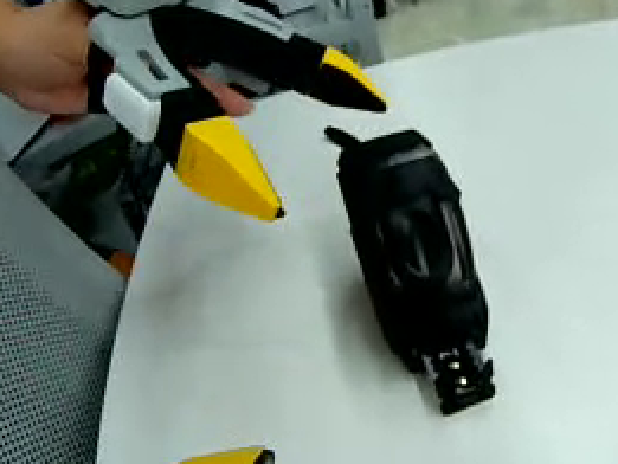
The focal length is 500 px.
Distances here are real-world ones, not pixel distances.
* **pixel (548, 349)–pixel (609, 356) distance:** 3cm
* **pixel (261, 346)–pixel (110, 17) distance:** 18cm
* **pixel (500, 150)–pixel (415, 29) distance:** 298cm
* **pixel (273, 110) observed depth:** 53cm
